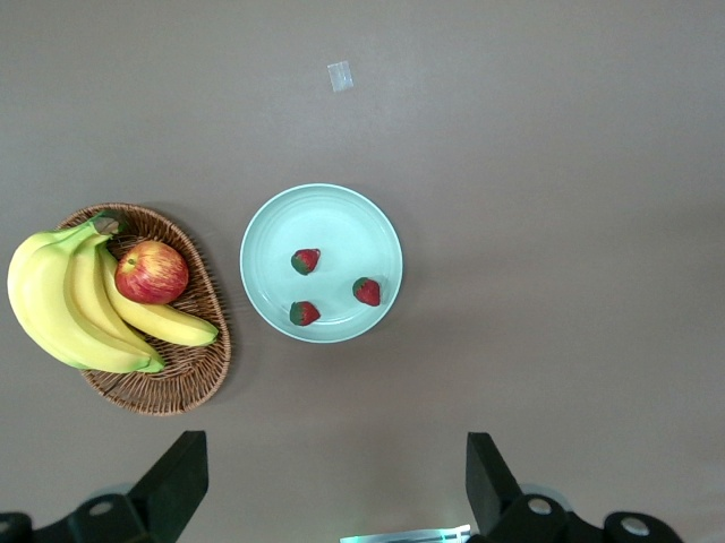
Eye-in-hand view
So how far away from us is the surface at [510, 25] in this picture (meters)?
Close to 0.491 meters.
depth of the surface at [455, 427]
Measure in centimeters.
I'd say 60.7 centimeters.
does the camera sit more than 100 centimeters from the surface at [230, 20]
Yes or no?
No
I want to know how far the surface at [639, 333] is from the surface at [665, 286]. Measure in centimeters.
The distance is about 6.8 centimeters.
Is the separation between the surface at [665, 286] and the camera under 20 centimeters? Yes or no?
No
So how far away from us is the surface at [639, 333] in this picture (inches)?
Roughly 22.5 inches.
